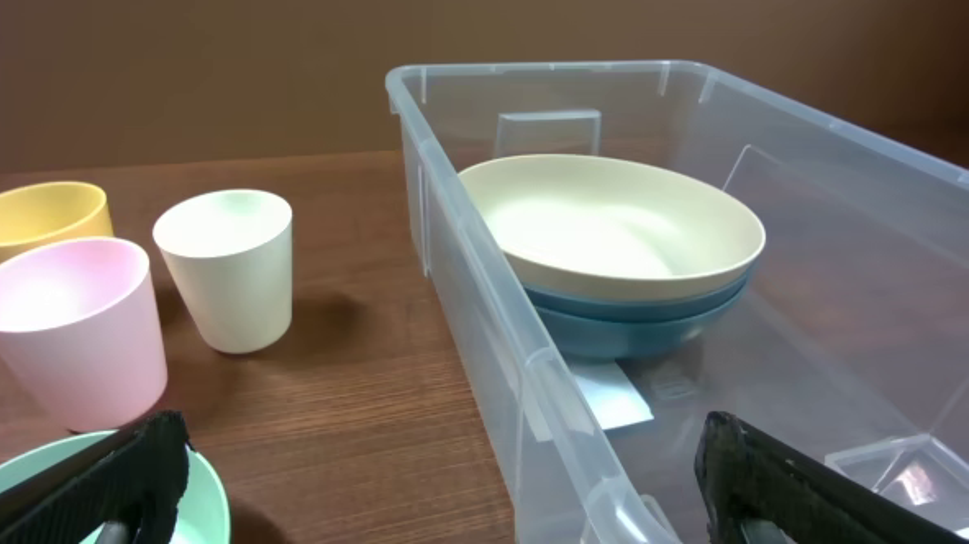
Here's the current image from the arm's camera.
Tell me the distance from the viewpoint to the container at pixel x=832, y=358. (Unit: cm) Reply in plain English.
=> In this image, the depth of the container at pixel x=832, y=358 is roughly 34.2 cm.
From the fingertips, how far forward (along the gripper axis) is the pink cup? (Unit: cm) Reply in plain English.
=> The forward offset of the pink cup from the gripper's fingertips along the gripper's pointing direction is 16.9 cm.
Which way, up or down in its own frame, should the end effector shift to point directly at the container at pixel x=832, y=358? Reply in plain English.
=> To aim directly at the container at pixel x=832, y=358, the end effector must shift, in its own frame, down.
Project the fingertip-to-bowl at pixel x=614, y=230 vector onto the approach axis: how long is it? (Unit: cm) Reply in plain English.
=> Moving straight along its axis, the tool tip reaches the level of the bowl at pixel x=614, y=230 after 29.7 cm.
